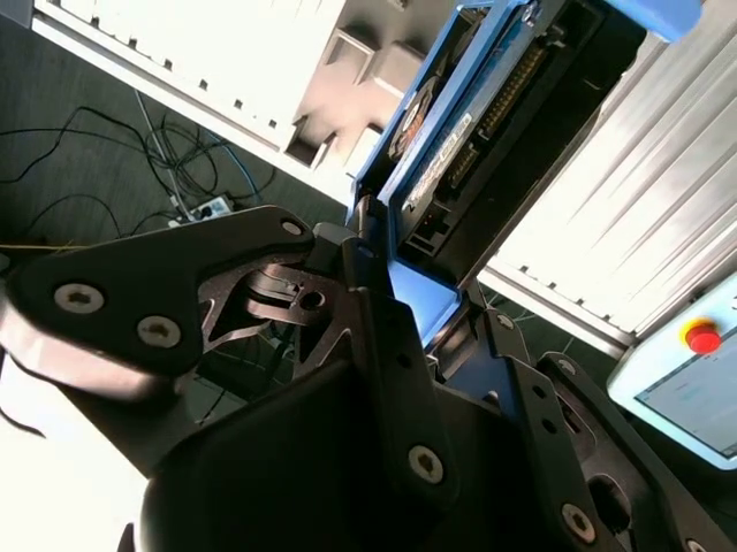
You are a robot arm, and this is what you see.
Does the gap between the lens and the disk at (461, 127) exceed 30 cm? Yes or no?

No.

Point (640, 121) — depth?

42 cm.

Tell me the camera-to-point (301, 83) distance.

45 cm.

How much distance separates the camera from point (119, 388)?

6 cm.

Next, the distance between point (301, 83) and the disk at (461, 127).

36 cm.

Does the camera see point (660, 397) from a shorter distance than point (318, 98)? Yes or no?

No.

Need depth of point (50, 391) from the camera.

6 cm.

